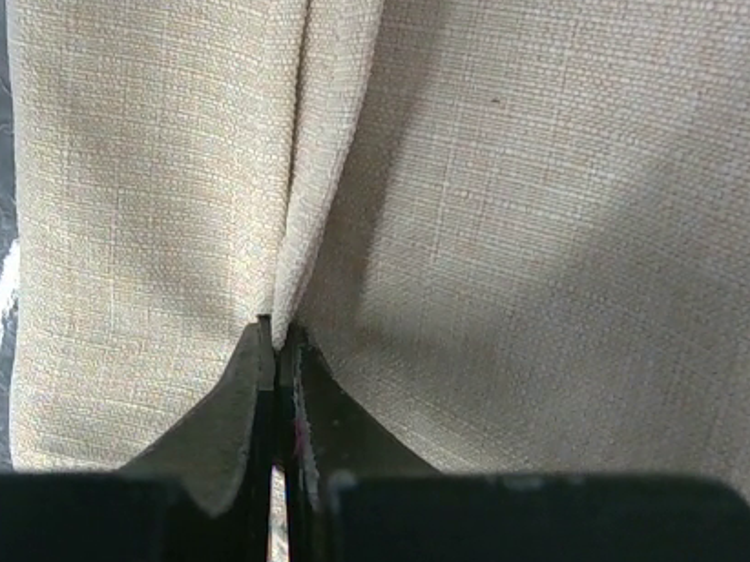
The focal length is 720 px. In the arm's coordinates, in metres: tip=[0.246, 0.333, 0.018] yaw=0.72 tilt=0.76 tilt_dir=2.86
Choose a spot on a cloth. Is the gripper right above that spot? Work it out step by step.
Cloth: pixel (489, 95)
Going straight down, the gripper lands at: (281, 344)
Offset right in the picture ≈ 0.041 m
Offset up in the picture ≈ 0.052 m
Picture right, in the arm's axes = (cos(yaw), sin(yaw)) = (cos(0.72), sin(0.72)) = (0.752, 0.659)
Picture up, in the arm's axes = (-sin(yaw), cos(yaw)) = (-0.659, 0.752)
Move = offset right × picture right + offset up × picture up = 0.041 × (0.752, 0.659) + 0.052 × (-0.659, 0.752) = (-0.003, 0.066) m
Target = tip + move = (0.246, 0.333) + (-0.003, 0.066) = (0.243, 0.399) m
Distance to move = √((-0.003)² + 0.066²) = 0.066 m
Lined up (within 0.02 m)? 0.066 ≥ 0.02, so no
